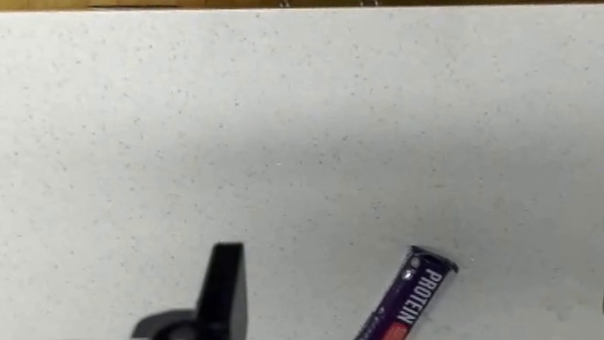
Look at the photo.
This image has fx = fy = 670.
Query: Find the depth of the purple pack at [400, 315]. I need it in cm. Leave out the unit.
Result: 63.2
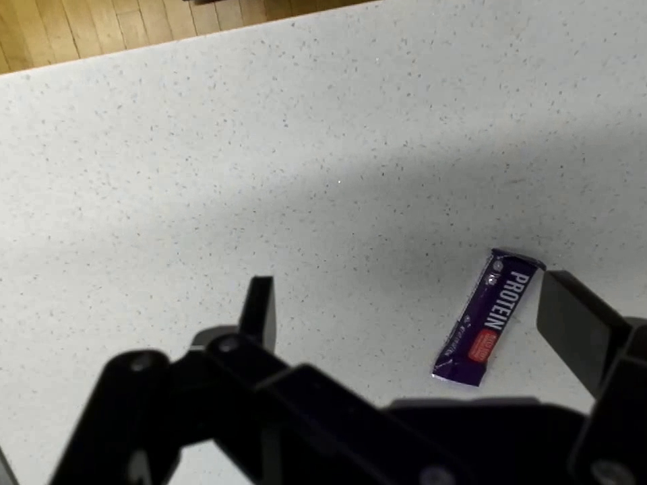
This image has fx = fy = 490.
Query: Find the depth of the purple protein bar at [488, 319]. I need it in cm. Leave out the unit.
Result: 44.7
